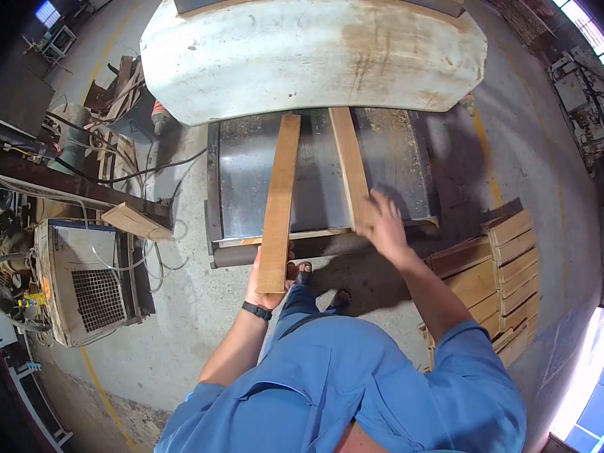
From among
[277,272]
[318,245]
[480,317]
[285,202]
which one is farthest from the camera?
[480,317]

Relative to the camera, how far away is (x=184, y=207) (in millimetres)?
1515

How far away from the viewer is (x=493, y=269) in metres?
1.115

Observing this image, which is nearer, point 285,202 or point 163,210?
point 285,202

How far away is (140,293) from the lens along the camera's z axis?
1.338 meters

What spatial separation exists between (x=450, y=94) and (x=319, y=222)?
514 millimetres

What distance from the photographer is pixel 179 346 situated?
58.06 inches

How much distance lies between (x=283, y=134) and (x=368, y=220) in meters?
0.304

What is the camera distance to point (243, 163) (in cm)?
64.1

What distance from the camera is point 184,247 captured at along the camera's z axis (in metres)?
1.469

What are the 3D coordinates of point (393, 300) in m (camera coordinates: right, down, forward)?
(0.615, 0.492, 1.423)

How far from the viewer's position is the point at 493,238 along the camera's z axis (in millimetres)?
1123

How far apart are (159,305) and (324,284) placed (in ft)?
4.177

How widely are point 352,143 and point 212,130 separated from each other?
42.3 cm

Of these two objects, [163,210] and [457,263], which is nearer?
[457,263]

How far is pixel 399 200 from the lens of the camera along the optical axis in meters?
0.636

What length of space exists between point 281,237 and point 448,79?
0.534 metres

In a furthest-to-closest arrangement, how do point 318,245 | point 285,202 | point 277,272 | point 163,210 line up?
1. point 163,210
2. point 318,245
3. point 285,202
4. point 277,272

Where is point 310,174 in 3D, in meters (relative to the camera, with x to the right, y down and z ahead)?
(0.023, -0.146, 0.641)

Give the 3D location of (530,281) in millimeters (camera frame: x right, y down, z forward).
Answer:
(1656, 372, 1028)

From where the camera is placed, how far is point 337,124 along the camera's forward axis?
60.8 cm

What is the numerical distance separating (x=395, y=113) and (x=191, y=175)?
137.8 cm

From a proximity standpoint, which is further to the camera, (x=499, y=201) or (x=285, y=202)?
(x=499, y=201)
